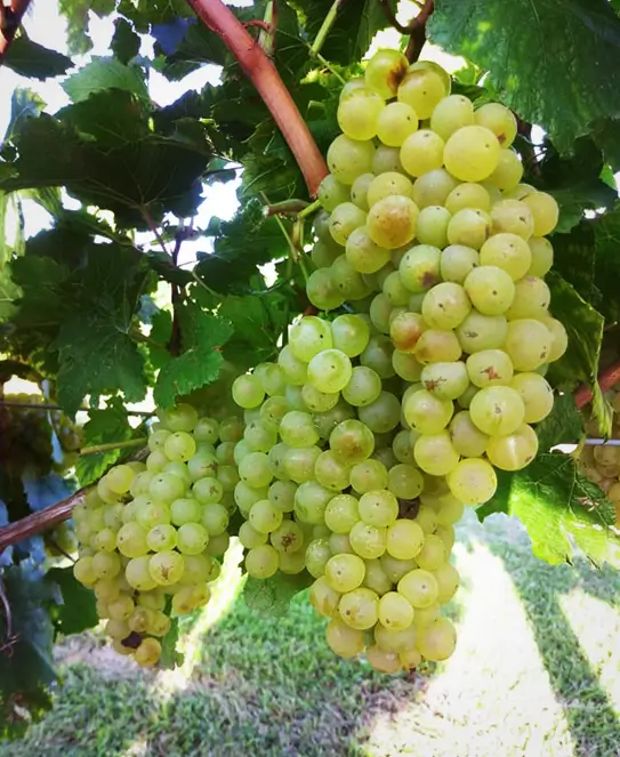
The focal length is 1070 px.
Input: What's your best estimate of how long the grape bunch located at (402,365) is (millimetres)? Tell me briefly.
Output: Roughly 170 millimeters at its longest.
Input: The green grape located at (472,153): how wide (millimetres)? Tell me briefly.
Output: Best guess: 15 millimeters.
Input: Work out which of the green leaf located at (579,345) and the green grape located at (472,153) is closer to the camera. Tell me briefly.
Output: The green grape is in front.
